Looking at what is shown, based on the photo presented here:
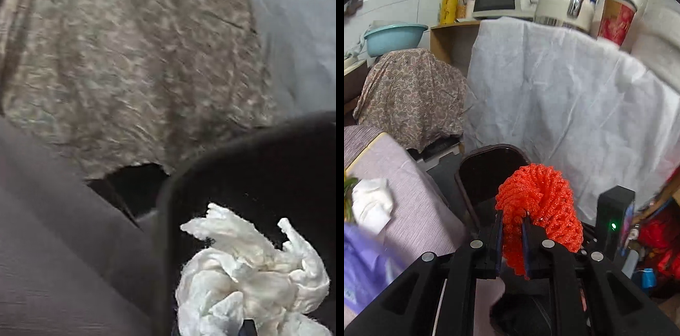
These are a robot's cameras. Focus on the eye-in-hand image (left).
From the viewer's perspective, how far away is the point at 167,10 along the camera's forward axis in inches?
28.91

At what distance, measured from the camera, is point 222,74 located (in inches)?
32.05

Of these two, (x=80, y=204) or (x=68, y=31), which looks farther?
(x=68, y=31)

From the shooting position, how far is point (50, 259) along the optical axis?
0.852 feet

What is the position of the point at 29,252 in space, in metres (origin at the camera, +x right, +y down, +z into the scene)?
(-0.090, 0.051, 0.242)

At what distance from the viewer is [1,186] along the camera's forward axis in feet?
0.83

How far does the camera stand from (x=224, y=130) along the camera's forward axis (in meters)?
0.89

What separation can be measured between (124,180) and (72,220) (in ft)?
2.04

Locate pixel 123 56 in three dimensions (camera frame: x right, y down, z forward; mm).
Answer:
(-89, -217, 749)

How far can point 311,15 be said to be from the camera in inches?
15.77

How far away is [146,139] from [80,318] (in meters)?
0.61

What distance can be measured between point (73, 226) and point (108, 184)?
60.7cm

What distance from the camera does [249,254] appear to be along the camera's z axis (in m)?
0.13

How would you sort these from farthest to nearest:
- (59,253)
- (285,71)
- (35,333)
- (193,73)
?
(193,73), (285,71), (59,253), (35,333)

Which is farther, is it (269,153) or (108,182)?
(108,182)

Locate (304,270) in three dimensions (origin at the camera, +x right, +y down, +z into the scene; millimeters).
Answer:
(47, 35, 128)

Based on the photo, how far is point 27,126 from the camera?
31.38 inches

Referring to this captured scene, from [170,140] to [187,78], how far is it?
13.5cm

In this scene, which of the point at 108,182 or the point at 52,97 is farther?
the point at 108,182

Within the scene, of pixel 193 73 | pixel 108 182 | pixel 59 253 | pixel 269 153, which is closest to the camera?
pixel 59 253

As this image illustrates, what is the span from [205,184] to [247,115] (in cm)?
51.8

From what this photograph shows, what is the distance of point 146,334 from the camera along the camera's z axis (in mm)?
306

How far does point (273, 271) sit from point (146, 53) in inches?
26.55
